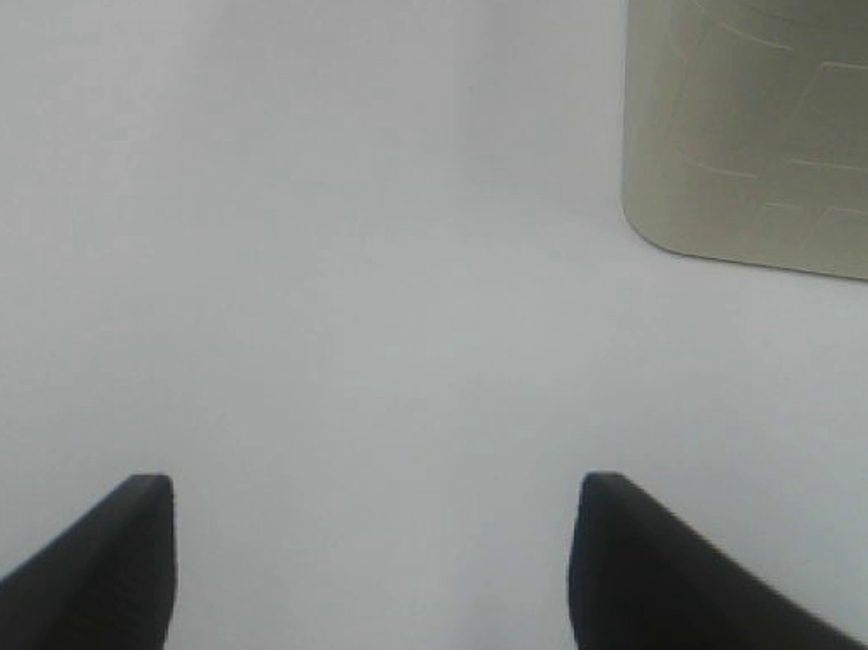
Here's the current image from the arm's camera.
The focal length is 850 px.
[INFO] gripper tip distance to the beige container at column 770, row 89: 0.275 m
